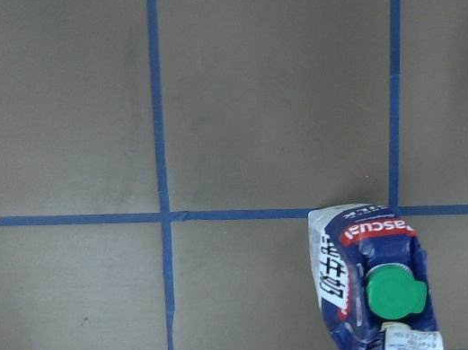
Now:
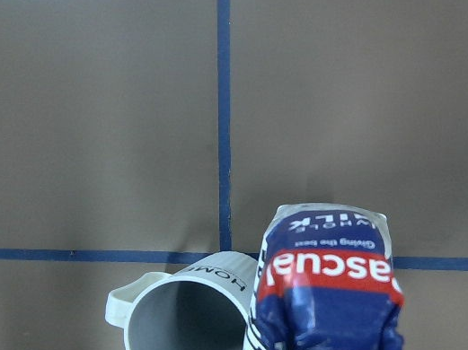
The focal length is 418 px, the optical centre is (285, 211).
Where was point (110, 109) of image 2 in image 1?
out of view
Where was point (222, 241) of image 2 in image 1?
out of view
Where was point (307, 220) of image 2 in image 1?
out of view
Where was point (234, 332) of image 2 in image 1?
out of view
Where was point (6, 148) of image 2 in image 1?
out of view
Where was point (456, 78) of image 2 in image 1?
[88, 82]
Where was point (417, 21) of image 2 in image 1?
[55, 39]
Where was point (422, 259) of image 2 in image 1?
[80, 216]
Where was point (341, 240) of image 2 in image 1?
out of view
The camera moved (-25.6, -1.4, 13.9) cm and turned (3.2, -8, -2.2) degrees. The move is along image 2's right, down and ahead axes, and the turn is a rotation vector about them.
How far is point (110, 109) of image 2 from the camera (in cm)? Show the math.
Match in image 1: out of view, so can't triangulate
Estimated depth ≈ 34.6 cm
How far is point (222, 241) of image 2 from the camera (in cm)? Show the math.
Match in image 1: out of view, so can't triangulate
Estimated depth ≈ 34.2 cm
